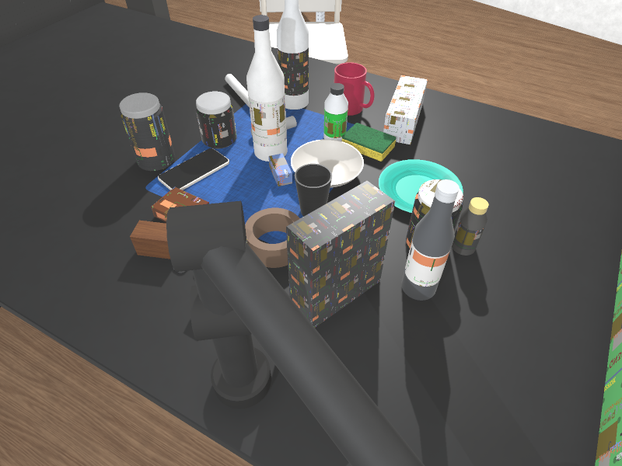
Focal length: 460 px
please estimate depth for the jar at [147, 131]
No need to be exact.
Answer:
93 centimeters.
Need depth of the spot at [473, 121] from the camera. No need to be exact.
Answer:
114 centimeters.
I need to know if the box at [405, 109] is closer than 200 centimeters to the camera.
Answer:
Yes.
How far off is the bottle at [266, 95] from whoever took this picture? No need to be exact.
Answer:
91 centimeters.
camera to the spot at [311, 154] distance pls
No need to be exact.
Answer:
103 centimeters.
Is it the case that the spot at [172, 87] lies farther from the camera than the spot at [340, 263]?
Answer:
Yes.
